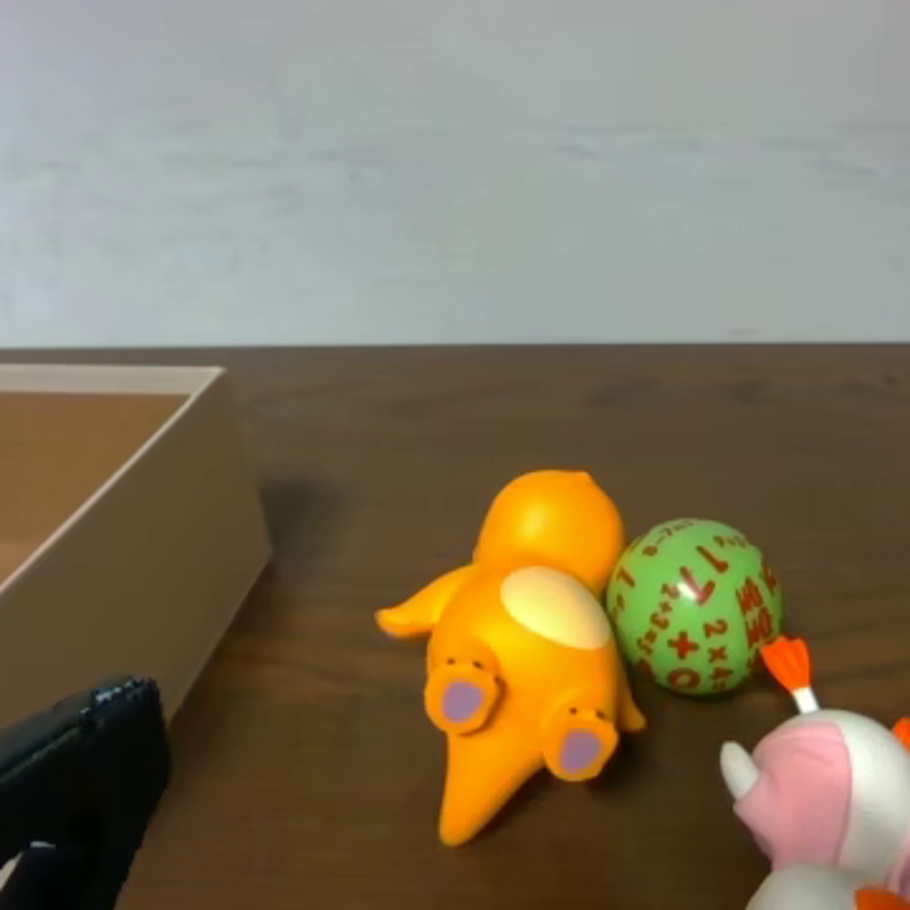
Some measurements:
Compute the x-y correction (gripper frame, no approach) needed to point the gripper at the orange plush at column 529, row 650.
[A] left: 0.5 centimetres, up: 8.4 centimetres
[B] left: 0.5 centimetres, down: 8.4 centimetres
B
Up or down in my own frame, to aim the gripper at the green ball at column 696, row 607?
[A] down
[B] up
A
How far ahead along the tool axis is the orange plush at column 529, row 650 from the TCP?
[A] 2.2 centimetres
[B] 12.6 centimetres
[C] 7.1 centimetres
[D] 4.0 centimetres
B
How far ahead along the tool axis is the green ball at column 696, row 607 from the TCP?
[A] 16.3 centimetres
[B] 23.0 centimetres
A
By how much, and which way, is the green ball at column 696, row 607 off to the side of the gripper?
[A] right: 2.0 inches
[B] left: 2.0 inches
A
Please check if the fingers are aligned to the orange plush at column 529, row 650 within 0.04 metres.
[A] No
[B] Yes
A
